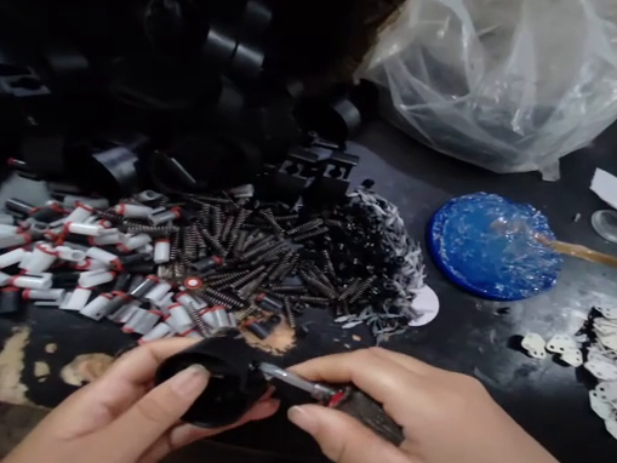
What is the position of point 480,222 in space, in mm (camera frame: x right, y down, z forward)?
(143, -10, 310)

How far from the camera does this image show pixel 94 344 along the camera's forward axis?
0.241 m

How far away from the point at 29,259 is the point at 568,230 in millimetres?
435

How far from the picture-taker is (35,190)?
27.5cm

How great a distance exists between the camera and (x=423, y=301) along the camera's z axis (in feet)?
0.946

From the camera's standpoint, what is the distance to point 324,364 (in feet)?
0.576

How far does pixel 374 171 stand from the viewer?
1.168ft

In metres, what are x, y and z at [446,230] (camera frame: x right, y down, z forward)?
(0.116, -0.001, 0.313)

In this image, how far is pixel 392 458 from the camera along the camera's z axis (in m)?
0.145

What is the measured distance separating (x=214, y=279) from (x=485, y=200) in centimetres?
24.0

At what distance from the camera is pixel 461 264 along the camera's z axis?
30.4 centimetres

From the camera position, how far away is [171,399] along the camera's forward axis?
0.178 m

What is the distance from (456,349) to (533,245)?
12.8 cm

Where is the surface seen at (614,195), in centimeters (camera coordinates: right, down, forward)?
(33.7, -5.4, 39.4)

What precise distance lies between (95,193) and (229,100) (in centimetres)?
12.0

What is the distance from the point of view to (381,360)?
0.167 metres

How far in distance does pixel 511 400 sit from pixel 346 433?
19.1 cm
